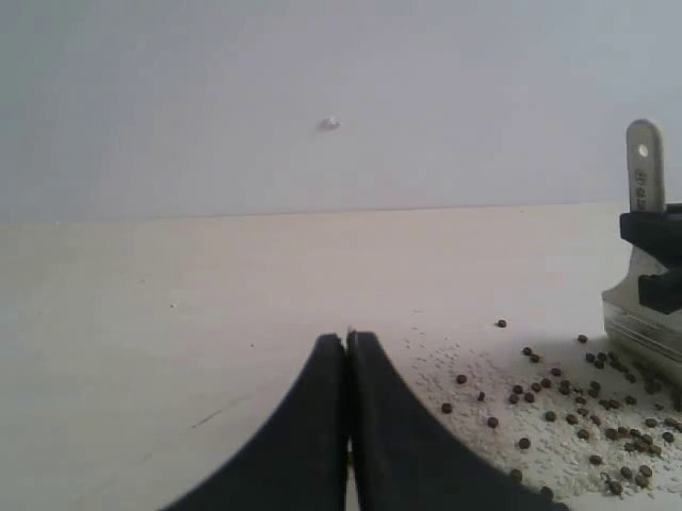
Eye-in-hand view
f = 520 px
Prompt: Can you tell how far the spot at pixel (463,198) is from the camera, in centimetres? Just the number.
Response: 77.2

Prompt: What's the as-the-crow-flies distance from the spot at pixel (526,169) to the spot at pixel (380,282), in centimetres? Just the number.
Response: 33.7

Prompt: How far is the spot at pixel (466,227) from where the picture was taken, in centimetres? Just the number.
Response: 71.2

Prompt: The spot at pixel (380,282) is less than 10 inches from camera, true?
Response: no

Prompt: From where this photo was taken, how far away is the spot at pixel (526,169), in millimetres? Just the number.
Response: 769

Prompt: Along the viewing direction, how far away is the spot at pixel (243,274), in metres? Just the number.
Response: 0.573

